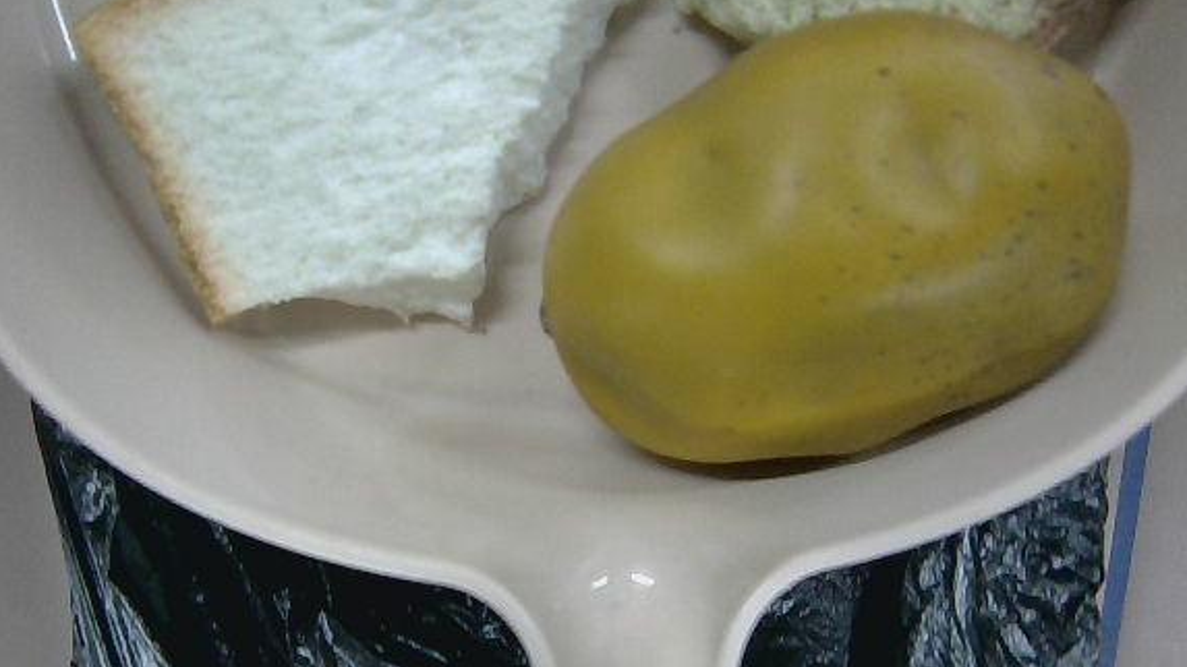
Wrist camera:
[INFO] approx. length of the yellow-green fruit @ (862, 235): 98 millimetres
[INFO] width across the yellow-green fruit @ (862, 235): 67 millimetres
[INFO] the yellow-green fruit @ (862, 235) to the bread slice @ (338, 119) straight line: 105 millimetres
